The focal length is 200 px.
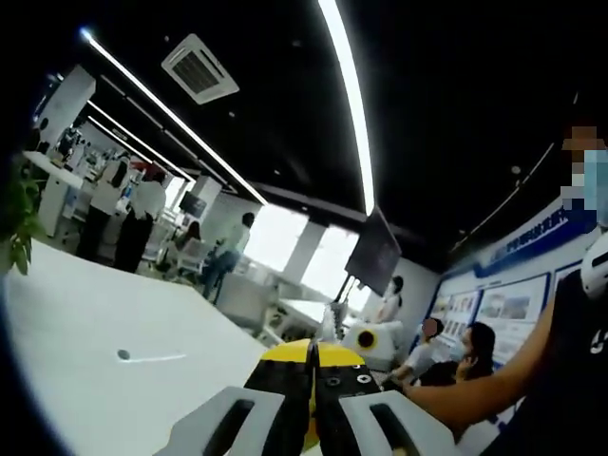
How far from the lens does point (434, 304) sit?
3.415 m

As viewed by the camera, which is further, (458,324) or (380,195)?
(380,195)

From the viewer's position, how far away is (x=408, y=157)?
193.4cm

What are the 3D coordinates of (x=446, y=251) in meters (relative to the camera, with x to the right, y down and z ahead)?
(2.721, 0.108, 3.498)

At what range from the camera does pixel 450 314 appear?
7.775 feet

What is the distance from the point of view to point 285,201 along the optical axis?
17.141 feet

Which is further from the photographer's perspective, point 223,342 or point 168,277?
point 168,277

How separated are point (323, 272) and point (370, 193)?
255.8 centimetres

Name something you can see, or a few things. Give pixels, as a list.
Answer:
- white table (114,313)

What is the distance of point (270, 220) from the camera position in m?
5.372

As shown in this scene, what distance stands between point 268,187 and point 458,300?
4.532 meters

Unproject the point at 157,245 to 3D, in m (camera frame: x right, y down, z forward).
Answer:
(-1.999, -0.006, 1.994)

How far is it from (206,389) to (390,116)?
7.312 feet

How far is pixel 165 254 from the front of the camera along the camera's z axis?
8.495ft

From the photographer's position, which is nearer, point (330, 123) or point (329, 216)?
point (330, 123)

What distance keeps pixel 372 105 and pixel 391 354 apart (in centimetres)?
196.8

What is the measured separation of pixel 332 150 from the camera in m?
2.503

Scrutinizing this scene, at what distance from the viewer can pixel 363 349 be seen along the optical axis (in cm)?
24.4
